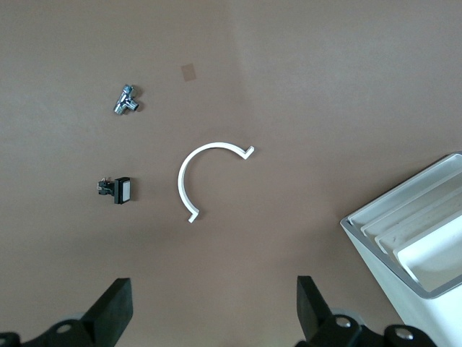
**What vertical jog, in the gripper frame, puts the fingertips in line with the white curved plastic strip?**
0.070 m up

**Report the distance the white curved plastic strip lies ahead of the fingertips along the gripper's heading.**
0.399 m

**Could you tell me how far to the left or right the white curved plastic strip is from the fingers?**
0.032 m to the right

